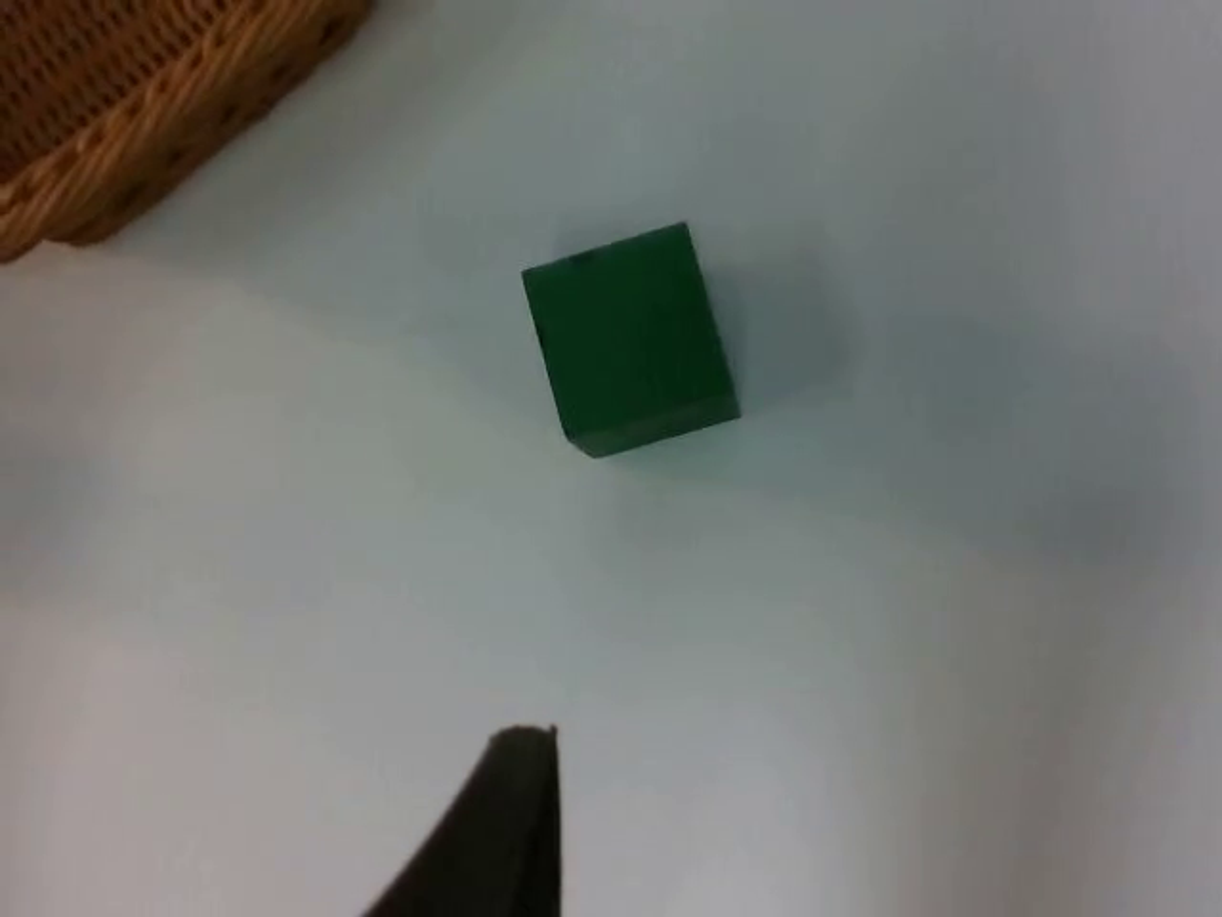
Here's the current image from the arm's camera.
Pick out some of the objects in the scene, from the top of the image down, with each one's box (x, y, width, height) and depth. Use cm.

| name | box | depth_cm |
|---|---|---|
| brown wicker basket | [0, 0, 372, 262] | 39.7 |
| green cube | [523, 224, 216, 233] | 32.2 |

